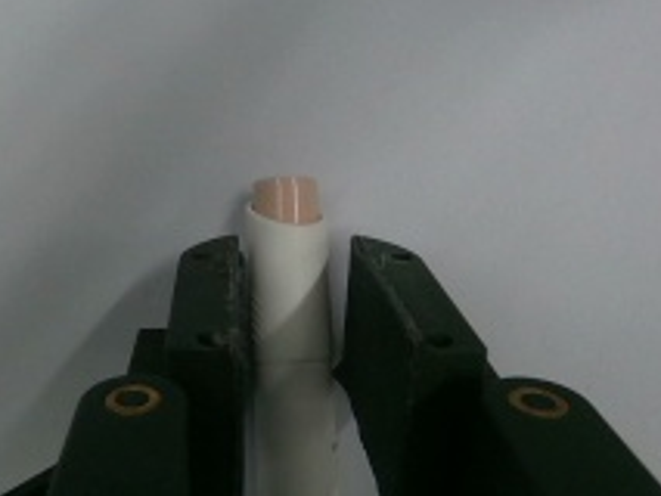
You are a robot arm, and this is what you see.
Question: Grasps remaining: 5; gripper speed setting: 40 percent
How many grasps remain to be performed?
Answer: There are 5 grasps remaining.

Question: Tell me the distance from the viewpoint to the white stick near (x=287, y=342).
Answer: 9.5 cm.

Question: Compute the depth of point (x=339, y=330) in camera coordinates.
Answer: Roughly 10.3 cm from the viewpoint.

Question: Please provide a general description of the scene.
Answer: Two dark gripper fingers extend from the bottom of the image on either side of a white cylindrical object with a pinkish-beige tip. The background is a plain, pale grey surface with soft shadows. No other separate objects are visible.

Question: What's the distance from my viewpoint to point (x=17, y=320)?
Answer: I'd say 10.9 cm.

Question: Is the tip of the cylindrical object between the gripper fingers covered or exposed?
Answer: Exposed, with no cap.

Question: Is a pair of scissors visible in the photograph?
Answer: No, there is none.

